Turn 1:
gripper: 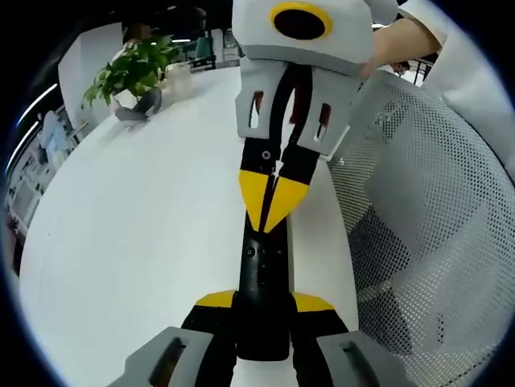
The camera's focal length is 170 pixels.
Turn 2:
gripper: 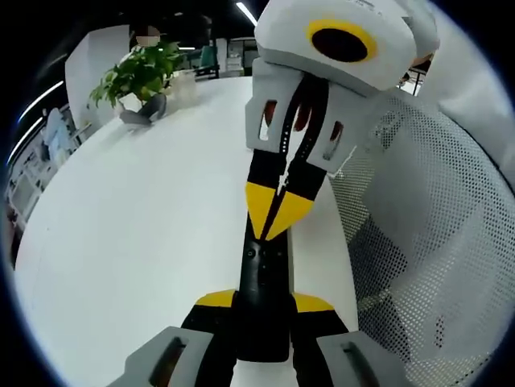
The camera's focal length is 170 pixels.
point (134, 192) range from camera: 20 centimeters
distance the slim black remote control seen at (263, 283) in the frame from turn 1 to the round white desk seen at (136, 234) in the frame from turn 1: 16 centimeters
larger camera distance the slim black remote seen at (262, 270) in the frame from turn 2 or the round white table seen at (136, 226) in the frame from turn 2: the round white table
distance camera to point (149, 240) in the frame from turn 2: 16 centimeters
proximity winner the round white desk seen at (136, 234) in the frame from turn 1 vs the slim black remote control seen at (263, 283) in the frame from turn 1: the slim black remote control
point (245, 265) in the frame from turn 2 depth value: 14 centimeters
